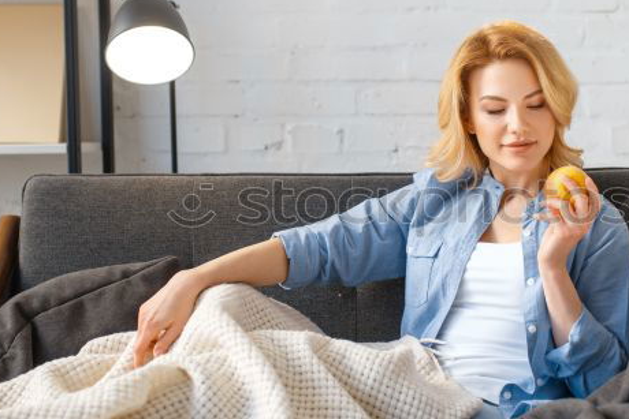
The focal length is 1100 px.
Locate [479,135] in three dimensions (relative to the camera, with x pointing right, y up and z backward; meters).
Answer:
(0.30, 0.13, -1.97)

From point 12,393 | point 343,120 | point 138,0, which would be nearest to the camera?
point 12,393

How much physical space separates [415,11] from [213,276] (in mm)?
1257

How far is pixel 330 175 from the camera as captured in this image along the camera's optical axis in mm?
2155

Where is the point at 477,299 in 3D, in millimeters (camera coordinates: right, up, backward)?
(287, -158, -1914)

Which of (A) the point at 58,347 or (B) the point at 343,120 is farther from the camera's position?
(B) the point at 343,120

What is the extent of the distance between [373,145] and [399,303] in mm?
899

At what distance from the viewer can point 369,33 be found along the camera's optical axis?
2.89 metres

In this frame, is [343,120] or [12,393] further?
[343,120]

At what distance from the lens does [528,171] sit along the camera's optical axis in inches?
77.5

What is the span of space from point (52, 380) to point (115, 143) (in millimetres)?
1430

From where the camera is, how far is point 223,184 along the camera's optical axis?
2137mm

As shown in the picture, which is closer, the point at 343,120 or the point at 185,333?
the point at 185,333

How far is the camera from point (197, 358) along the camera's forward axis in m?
1.62

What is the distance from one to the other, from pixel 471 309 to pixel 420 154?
40.3 inches

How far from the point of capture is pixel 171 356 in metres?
1.64

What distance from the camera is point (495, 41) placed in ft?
6.33

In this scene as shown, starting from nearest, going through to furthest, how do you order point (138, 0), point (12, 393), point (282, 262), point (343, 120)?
1. point (12, 393)
2. point (282, 262)
3. point (138, 0)
4. point (343, 120)

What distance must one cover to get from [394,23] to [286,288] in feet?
3.58

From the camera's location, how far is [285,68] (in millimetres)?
2911

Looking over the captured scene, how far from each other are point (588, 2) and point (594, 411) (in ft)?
5.30

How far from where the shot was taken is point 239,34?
291 centimetres

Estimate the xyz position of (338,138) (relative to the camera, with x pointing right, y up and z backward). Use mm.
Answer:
(64, 188, -2910)
